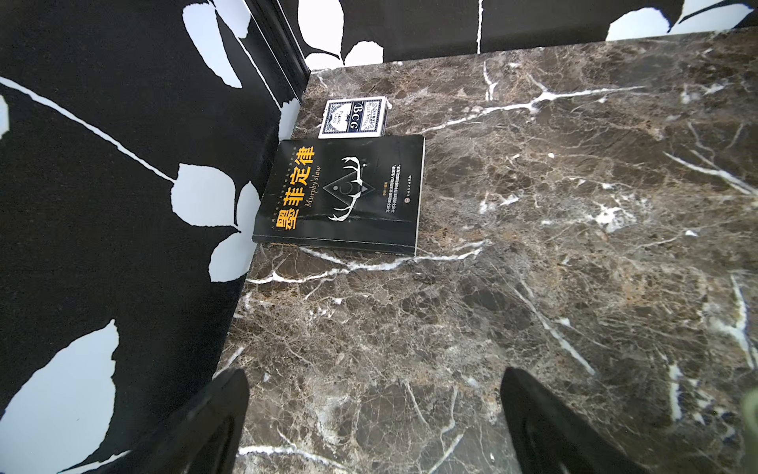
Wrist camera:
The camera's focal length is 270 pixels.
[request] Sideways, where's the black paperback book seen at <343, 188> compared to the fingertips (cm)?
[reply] 3.6 centimeters to the left
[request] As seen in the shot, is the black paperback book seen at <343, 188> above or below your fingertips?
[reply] above
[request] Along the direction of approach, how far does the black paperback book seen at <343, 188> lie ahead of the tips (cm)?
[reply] 25.9 centimeters
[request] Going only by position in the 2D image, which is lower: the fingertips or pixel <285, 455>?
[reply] pixel <285, 455>
